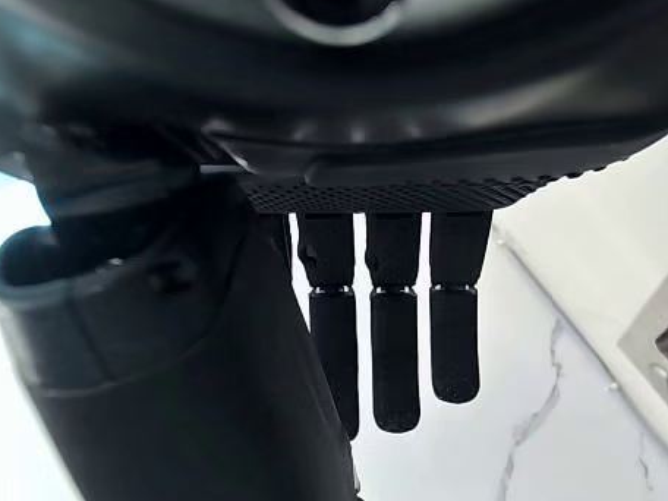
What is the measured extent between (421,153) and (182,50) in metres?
0.031

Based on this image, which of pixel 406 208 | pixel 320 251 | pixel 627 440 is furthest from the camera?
pixel 627 440

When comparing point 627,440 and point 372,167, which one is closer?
point 372,167

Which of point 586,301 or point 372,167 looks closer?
point 372,167

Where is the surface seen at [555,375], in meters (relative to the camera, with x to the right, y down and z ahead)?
(0.231, 0.130, 0.437)

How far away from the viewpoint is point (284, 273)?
6.4cm

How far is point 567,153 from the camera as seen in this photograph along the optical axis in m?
0.062

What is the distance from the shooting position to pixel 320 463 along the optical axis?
0.064 metres

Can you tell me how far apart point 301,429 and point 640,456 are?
463 mm

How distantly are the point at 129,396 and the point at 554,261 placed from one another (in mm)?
444

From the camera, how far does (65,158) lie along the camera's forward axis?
0.052 m

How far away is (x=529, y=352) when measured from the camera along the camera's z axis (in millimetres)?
455

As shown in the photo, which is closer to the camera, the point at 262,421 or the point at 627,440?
the point at 262,421

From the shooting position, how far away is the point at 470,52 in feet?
0.166

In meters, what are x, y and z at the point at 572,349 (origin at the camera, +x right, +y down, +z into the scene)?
(0.250, 0.104, 0.443)

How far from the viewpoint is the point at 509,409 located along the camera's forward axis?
43.7 cm

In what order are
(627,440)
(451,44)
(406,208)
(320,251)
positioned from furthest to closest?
(627,440) → (320,251) → (406,208) → (451,44)

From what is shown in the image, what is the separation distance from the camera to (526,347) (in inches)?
18.04

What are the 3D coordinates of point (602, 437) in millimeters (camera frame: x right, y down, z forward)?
(259, 180, 399)

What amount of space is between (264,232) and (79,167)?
2.2 centimetres

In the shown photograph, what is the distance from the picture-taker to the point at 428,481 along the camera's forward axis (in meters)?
0.429
